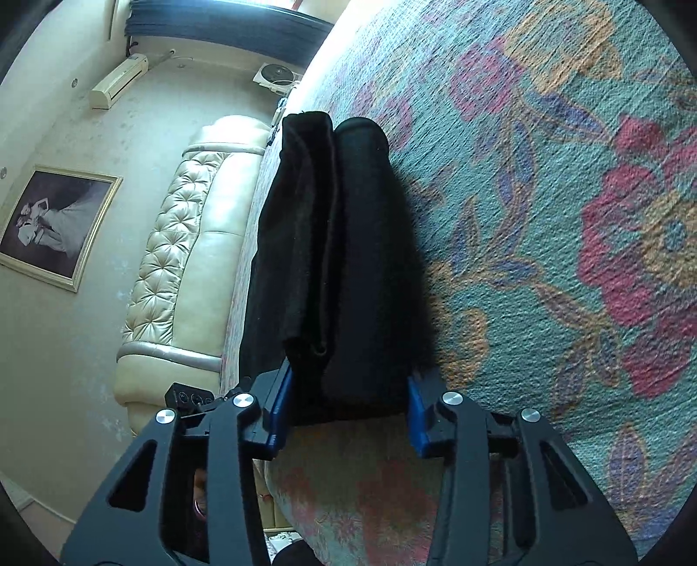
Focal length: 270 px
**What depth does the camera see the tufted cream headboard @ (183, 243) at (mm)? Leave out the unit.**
1208

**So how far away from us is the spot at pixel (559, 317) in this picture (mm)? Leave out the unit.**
68

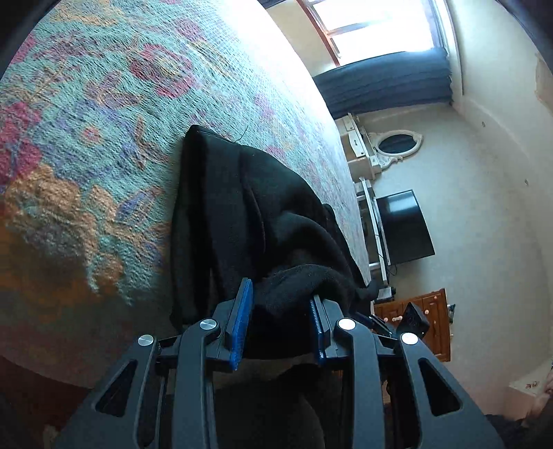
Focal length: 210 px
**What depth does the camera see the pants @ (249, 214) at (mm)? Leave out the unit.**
164

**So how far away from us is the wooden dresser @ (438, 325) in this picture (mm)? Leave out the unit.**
1321

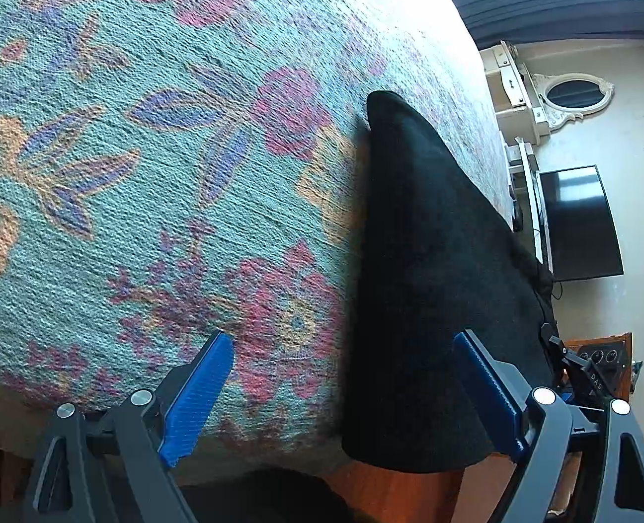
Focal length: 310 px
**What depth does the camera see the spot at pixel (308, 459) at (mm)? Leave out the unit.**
133

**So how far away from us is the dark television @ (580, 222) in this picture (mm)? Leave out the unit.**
1442

